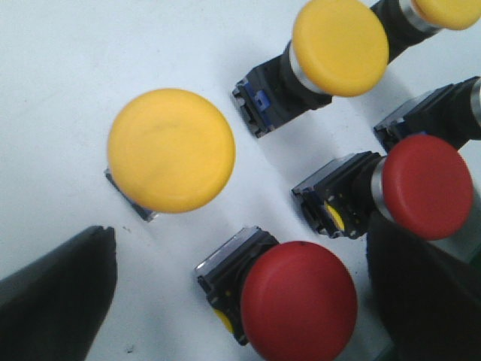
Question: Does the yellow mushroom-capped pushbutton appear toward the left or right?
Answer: Right.

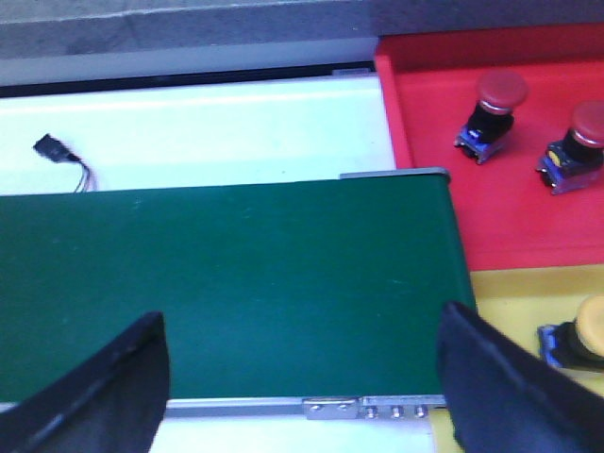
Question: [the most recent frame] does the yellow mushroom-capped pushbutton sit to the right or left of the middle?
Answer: Right.

